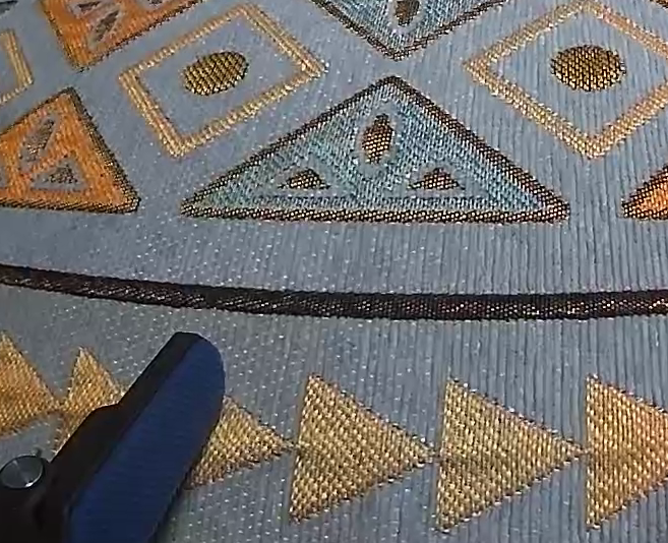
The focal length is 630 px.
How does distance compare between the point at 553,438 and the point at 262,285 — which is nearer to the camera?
the point at 553,438

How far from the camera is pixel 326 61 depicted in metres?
0.160

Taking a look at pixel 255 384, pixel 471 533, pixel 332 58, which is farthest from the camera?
pixel 332 58

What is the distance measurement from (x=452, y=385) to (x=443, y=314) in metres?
0.015

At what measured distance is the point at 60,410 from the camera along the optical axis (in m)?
0.129

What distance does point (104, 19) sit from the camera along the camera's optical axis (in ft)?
0.620

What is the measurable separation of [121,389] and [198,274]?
3.1 cm

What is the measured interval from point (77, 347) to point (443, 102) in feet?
0.346

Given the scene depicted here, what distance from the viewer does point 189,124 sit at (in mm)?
159

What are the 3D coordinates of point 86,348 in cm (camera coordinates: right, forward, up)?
(-5.7, 13.5, -1.9)

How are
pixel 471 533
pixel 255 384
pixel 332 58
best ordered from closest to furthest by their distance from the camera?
pixel 471 533
pixel 255 384
pixel 332 58

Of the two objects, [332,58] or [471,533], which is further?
[332,58]

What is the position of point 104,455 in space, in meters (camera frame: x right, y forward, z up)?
(-0.033, 0.081, -0.026)

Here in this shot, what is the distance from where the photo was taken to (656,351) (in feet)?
0.359

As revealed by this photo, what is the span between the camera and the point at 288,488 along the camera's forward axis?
11.4 centimetres

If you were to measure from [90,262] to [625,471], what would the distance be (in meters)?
0.125

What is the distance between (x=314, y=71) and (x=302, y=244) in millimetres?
52

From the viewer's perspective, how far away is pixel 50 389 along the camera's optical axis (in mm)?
132

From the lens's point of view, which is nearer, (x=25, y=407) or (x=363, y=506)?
(x=363, y=506)

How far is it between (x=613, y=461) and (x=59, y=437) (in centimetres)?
11.3

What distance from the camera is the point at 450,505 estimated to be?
10.6cm

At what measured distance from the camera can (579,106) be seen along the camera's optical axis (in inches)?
5.45

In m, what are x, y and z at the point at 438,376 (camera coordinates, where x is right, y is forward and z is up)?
(0.019, 0.117, -0.020)
